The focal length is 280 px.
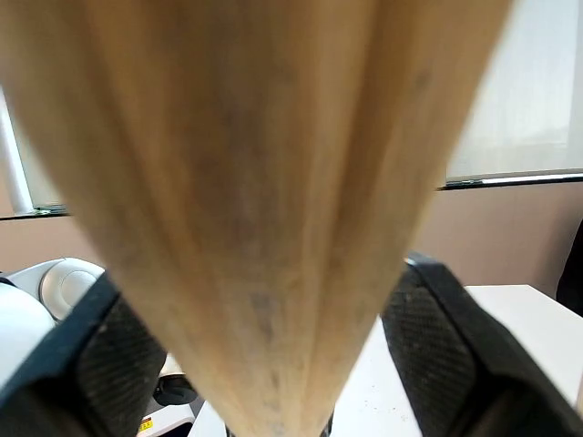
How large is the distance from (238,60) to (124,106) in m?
0.027

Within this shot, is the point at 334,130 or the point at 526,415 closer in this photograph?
the point at 526,415

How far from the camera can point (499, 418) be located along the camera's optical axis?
0.048m

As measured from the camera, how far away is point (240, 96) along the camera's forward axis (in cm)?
6.0

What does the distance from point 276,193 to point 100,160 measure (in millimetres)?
42

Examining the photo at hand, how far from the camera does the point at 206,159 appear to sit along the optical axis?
62mm

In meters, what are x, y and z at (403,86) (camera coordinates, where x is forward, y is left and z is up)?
(0.070, -0.030, 0.038)

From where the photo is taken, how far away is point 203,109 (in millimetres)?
60

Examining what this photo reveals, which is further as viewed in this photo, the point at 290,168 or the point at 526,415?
the point at 290,168

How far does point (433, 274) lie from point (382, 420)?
0.452 metres

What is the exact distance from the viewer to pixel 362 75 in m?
0.065

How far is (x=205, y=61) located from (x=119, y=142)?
0.027 metres

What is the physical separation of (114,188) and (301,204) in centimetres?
4.5

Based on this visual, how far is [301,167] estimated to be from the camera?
0.066 meters

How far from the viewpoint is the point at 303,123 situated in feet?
0.210

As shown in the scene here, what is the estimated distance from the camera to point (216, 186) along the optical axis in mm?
63

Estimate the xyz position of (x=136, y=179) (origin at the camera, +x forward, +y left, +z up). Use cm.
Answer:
(6.5, 3.5, 1.3)

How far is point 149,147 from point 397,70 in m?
0.062

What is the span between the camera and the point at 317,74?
6.1 centimetres

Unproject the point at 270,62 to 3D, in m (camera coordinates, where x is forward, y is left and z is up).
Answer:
(0.059, 0.003, 0.037)
